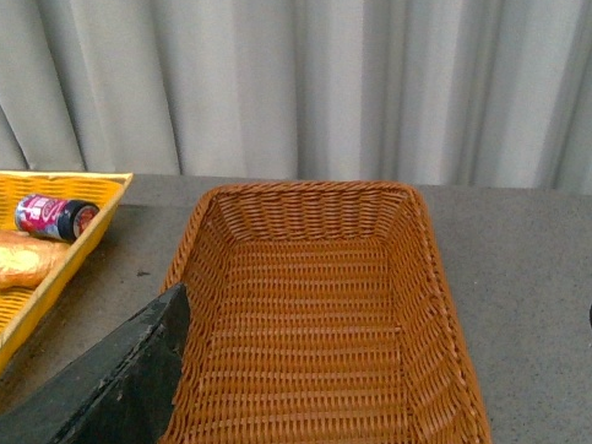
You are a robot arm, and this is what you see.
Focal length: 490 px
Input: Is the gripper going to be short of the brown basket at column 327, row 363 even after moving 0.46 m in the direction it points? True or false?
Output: False.
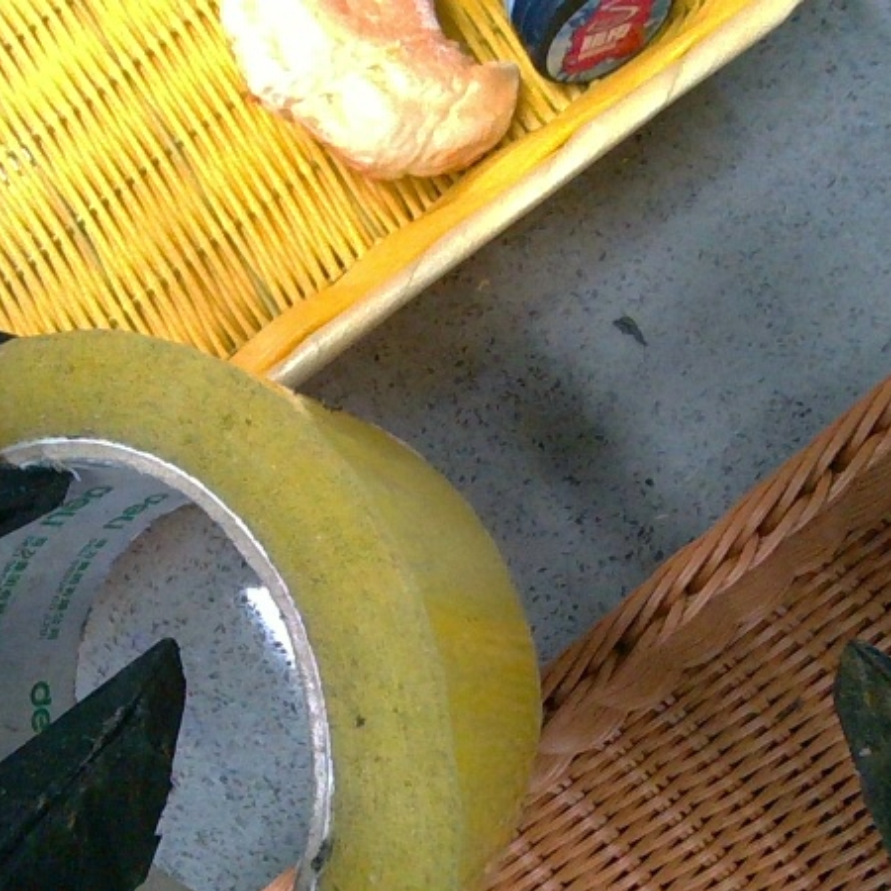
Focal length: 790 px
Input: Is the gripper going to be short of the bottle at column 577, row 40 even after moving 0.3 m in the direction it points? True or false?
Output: False.
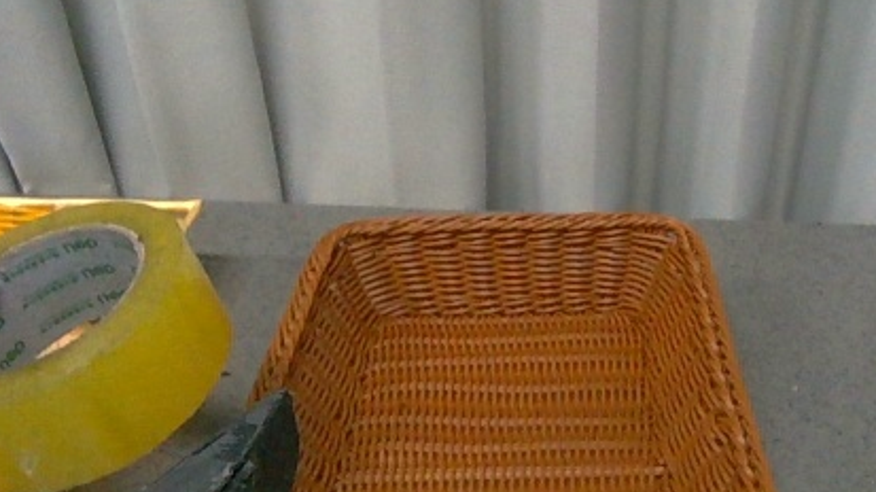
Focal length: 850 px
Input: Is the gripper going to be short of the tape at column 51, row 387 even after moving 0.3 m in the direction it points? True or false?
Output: False.
